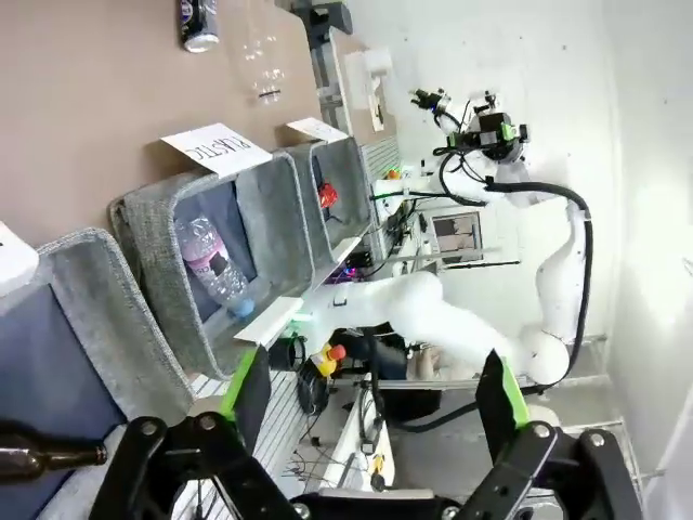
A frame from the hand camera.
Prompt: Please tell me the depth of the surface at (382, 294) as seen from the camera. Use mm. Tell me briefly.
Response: The estimated depth of the surface at (382, 294) from the camera is 901mm.

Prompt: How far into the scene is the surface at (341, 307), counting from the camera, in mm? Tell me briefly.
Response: From the viewpoint of this photo, the surface at (341, 307) is 920mm away.

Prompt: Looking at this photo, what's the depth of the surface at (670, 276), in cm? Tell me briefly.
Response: The distance between the lens and the surface at (670, 276) is 210.0cm.

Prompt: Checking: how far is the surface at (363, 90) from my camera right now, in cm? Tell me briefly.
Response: The z-distance from the camera to the surface at (363, 90) is 192.8cm.

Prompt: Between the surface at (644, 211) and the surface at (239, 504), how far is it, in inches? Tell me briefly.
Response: A straight line from the surface at (239, 504) to the surface at (644, 211) would be 132.7in long.

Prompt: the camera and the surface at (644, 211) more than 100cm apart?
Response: Yes.

